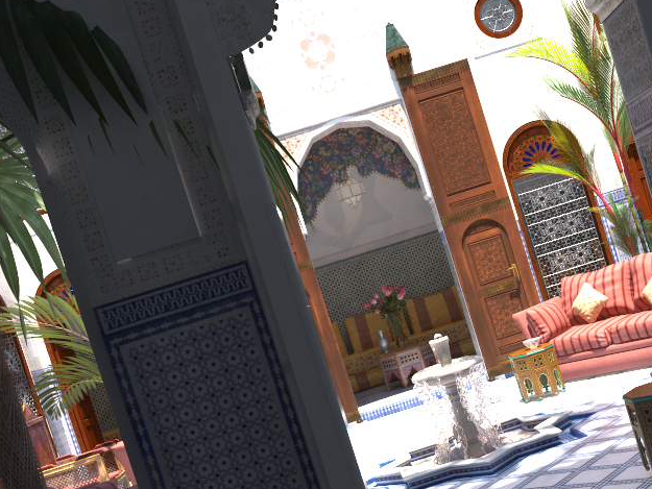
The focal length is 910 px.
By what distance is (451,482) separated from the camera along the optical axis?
431cm

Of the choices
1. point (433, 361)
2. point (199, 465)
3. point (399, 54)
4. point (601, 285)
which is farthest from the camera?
point (433, 361)

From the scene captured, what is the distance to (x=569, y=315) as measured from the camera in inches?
255

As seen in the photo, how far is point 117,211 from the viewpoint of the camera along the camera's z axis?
2727 millimetres

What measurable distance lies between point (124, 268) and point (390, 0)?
5.27 m

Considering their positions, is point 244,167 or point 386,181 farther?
point 386,181

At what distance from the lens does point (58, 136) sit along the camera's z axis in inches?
108

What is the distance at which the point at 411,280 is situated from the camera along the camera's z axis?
964 cm

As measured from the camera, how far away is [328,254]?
9.66 meters

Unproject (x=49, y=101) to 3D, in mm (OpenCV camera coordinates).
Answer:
(-799, -407, 2756)

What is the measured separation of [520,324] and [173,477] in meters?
4.07

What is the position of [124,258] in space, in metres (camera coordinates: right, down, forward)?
(-0.59, 0.04, 2.72)

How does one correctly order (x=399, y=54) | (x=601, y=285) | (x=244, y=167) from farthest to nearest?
(x=399, y=54), (x=601, y=285), (x=244, y=167)

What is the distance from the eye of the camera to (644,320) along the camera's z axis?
18.7ft

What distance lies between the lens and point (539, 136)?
741cm

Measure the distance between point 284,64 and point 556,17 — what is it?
220cm

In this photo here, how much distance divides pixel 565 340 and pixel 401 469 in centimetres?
191

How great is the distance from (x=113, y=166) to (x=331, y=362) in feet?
15.3

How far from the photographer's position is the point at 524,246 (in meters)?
7.34

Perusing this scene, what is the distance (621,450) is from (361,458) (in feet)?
7.31

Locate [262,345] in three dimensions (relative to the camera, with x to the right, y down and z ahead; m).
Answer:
(-0.19, 0.30, 2.71)

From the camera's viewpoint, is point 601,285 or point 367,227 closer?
point 601,285

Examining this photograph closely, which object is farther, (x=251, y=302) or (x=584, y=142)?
(x=584, y=142)
